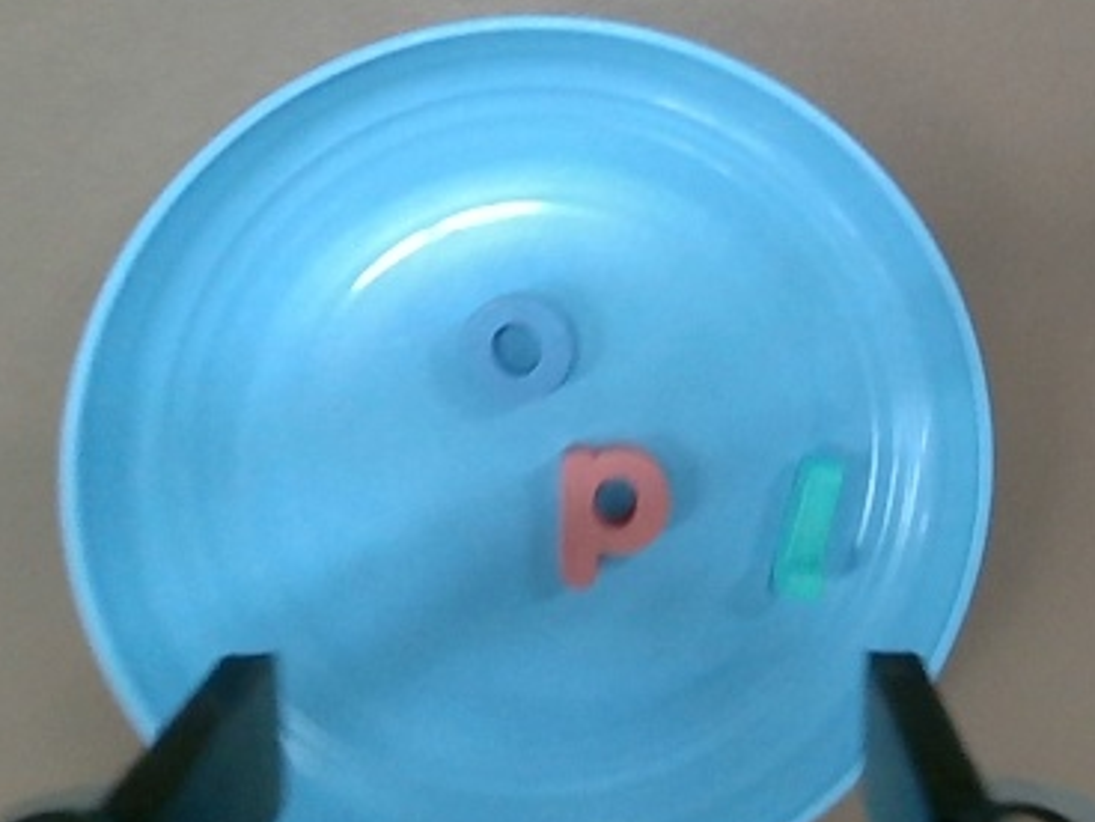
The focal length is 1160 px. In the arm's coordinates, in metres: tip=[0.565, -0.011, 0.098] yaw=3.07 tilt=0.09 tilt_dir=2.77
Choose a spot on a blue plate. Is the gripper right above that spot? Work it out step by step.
Blue plate: pixel (528, 388)
Going straight down, the gripper lands at: (563, 479)
Gap right in the picture ≈ -0.007 m
Gap up in the picture ≈ 0.021 m
Picture right, in the arm's axes = (cos(yaw), sin(yaw)) = (cos(3.07), sin(3.07)) = (-0.997, 0.072)
Picture up, in the arm's axes = (-sin(yaw), cos(yaw)) = (-0.072, -0.997)
Move = gap right × picture right + gap up × picture up = -0.007 × (-0.997, 0.072) + 0.021 × (-0.072, -0.997) = (0.005, -0.021) m
New position = tip + move = (0.565, -0.011) + (0.005, -0.021) = (0.570, -0.032) m
Length of the move = √(0.005² + (-0.021)²) = 0.022 m
Lined up (within 0.02 m)? 0.022 ≥ 0.02, so no
